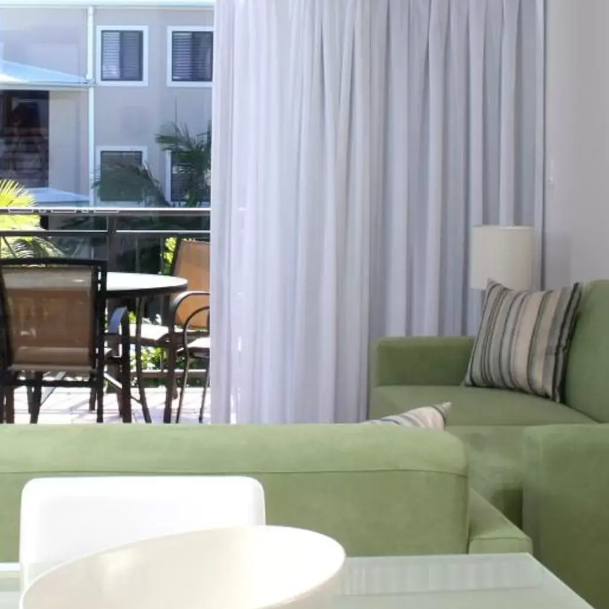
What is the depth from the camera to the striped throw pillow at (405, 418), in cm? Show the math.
Opposite edges: (369, 420), (451, 404)
Real size parallel to the image plane ≈ 16.6 cm
Size in the image = √((451 - 369)² + (420 - 404)²) = 84 px
Focal length ≈ 1520 px
Depth = focal length · real size / size in the image = 1520 · 16.6 / 84 = 300.4 cm
